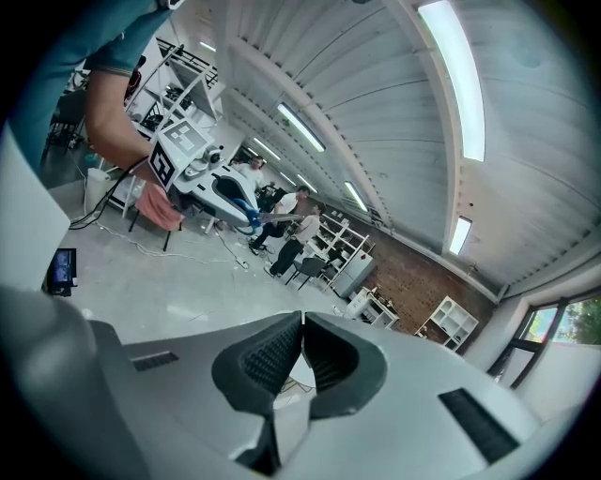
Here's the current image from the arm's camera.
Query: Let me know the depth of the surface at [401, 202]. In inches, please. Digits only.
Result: 142.5
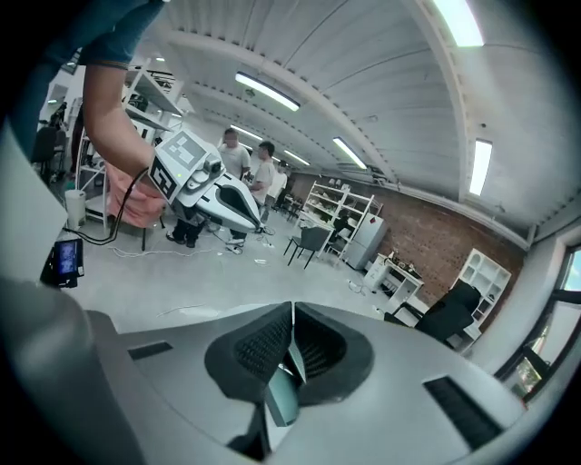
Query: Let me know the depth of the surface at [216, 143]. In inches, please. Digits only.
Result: 226.6
